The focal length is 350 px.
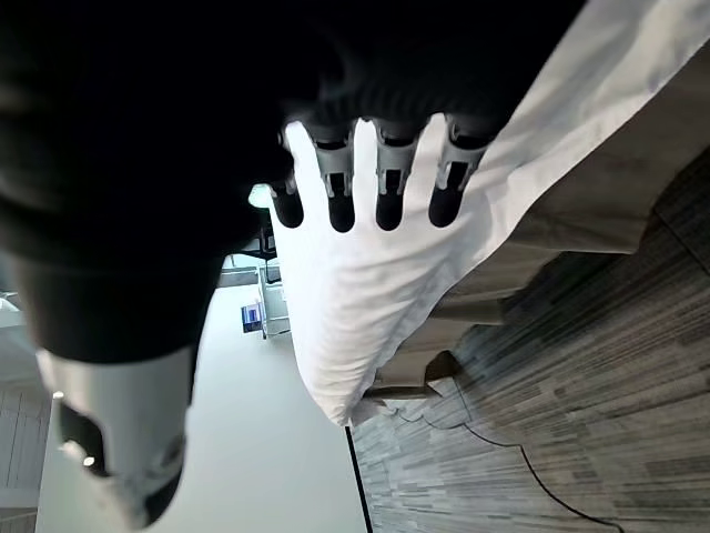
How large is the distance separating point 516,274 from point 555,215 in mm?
164

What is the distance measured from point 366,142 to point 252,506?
2.556 metres

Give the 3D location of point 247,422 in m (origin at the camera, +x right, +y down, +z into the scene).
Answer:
(-0.624, 0.960, 2.434)

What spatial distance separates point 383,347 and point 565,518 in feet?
2.367

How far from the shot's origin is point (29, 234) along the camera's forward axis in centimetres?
6.0

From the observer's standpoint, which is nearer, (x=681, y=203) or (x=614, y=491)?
(x=681, y=203)

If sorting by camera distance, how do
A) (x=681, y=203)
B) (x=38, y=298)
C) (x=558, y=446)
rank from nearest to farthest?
(x=38, y=298), (x=681, y=203), (x=558, y=446)

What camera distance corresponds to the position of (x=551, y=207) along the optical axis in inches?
15.57

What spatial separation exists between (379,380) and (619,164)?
0.744m

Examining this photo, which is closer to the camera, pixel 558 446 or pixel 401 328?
pixel 401 328

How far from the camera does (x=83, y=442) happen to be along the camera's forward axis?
0.277 ft

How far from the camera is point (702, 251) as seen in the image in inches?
22.12

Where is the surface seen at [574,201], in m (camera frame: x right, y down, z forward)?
(0.265, -0.093, 0.394)

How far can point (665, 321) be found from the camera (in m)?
0.625

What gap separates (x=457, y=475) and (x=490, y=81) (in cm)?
152.8

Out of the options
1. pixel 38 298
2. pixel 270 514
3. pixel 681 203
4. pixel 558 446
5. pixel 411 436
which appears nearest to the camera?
pixel 38 298

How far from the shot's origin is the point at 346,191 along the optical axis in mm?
146

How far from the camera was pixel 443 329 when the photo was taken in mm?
715

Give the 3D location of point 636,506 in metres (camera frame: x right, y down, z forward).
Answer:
(0.613, 0.458, 0.710)

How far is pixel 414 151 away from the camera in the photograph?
0.127 m

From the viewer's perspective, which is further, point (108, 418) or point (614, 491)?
point (614, 491)

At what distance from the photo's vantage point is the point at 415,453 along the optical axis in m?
1.619
